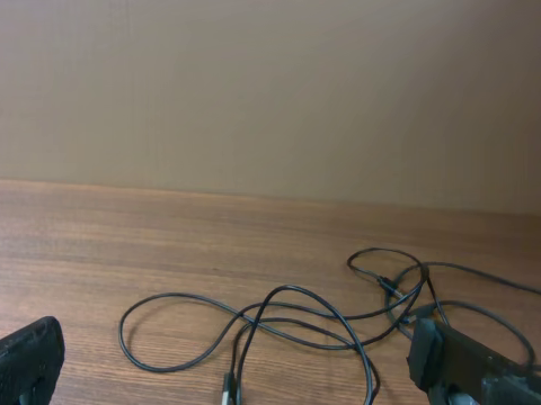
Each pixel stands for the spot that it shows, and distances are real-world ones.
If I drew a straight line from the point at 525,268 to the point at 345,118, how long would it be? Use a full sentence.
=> Between the point at 525,268 and the point at 345,118, the distance is 31.5 centimetres.
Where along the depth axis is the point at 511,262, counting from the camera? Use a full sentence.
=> The distance from the camera to the point at 511,262 comes out to 50.3 centimetres.
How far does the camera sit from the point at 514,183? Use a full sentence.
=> Seen from the camera, the point at 514,183 lies at a depth of 62.7 centimetres.
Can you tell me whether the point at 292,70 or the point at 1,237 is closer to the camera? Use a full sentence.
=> Depth-wise, of the point at 292,70 and the point at 1,237, the nearer is the point at 1,237.
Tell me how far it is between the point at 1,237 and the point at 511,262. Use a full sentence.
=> The estimated distance from the point at 511,262 to the point at 1,237 is 66.9 centimetres.
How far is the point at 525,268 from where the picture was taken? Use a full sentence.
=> The camera is separated from the point at 525,268 by 49.4 centimetres.
